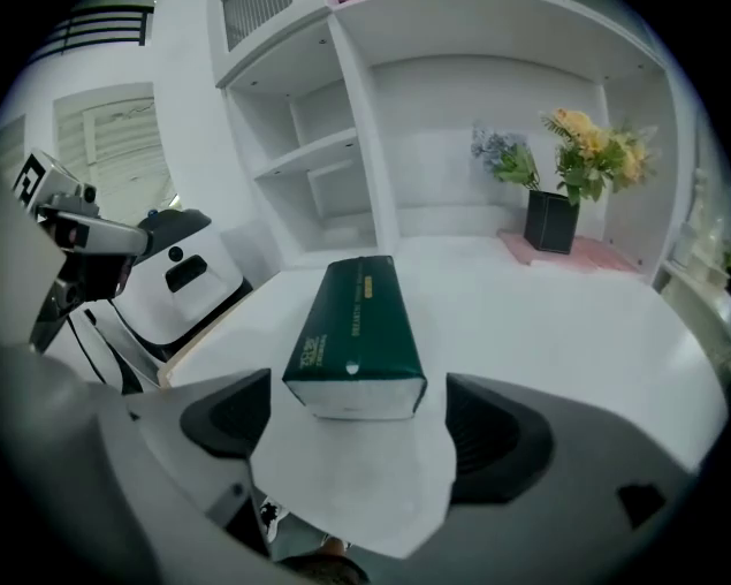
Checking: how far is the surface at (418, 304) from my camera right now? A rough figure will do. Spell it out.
Twenty-four centimetres

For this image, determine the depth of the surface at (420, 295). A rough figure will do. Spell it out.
Twenty-six centimetres

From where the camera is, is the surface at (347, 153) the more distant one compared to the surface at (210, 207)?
No

